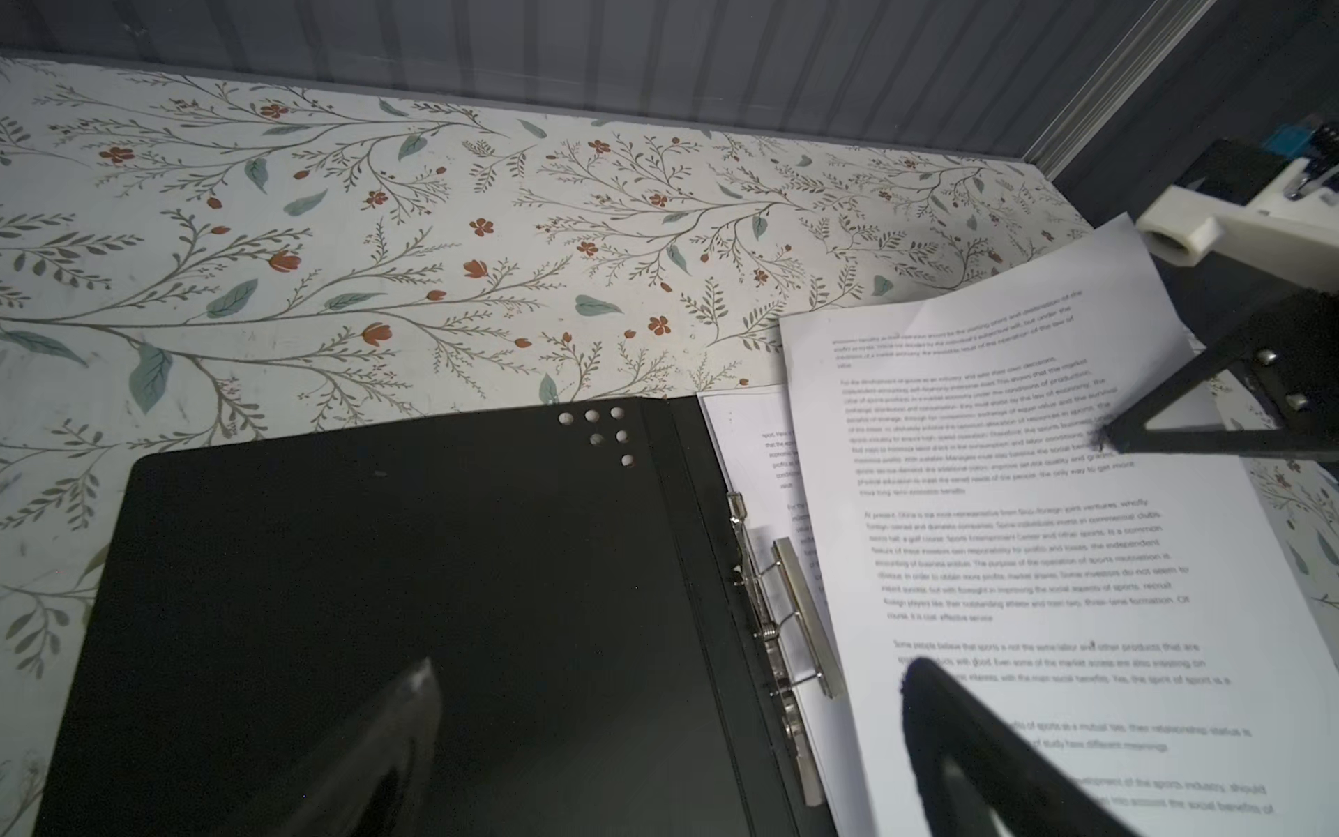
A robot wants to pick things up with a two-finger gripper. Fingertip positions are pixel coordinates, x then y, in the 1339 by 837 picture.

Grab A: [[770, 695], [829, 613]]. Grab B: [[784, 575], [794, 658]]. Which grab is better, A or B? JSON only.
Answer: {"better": "A", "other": "too_narrow"}

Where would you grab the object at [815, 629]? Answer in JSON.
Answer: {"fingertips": [[755, 622], [820, 608]]}

